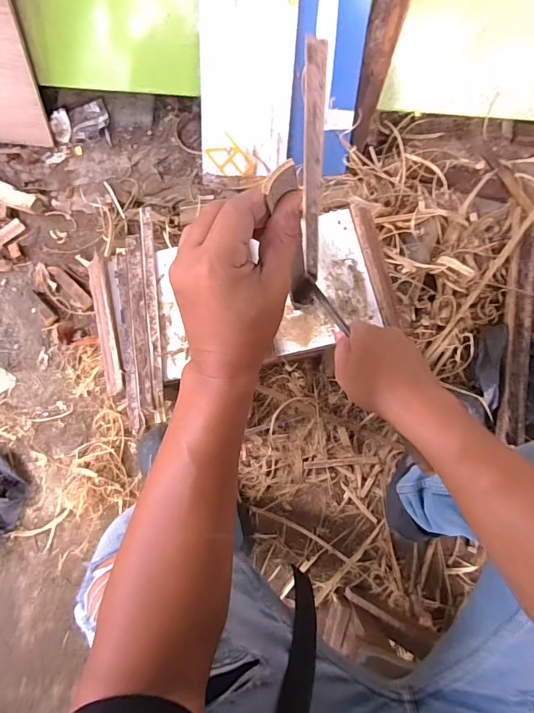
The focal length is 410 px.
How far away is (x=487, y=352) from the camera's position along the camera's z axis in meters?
0.745

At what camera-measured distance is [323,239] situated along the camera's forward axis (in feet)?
1.815

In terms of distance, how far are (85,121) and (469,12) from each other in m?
0.786

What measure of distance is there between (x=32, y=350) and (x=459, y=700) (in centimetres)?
88.0

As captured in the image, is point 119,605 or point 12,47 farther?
point 12,47

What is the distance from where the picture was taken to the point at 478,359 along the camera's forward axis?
74.8cm

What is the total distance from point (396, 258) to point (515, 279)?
0.730 ft

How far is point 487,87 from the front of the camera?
2.606ft

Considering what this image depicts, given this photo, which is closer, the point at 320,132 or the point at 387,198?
the point at 320,132

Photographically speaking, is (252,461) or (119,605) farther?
(252,461)

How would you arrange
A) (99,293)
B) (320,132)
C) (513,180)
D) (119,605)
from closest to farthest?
(119,605), (320,132), (99,293), (513,180)

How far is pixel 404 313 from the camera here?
2.501 feet

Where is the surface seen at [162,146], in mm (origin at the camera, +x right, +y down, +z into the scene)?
(-234, -468, 929)

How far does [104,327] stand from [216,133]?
0.543 meters

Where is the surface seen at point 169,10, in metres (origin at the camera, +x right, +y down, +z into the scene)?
(-0.195, -0.689, 0.833)

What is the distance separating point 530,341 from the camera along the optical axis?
78.7cm

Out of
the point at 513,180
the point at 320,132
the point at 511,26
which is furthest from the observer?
the point at 513,180

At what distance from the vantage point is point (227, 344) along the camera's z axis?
10.45 inches

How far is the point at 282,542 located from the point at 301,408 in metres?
0.247

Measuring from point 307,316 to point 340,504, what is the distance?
0.422m

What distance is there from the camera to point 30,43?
32.40 inches

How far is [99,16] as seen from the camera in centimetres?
82.4

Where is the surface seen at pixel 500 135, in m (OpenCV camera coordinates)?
(0.493, -0.467, 0.899)
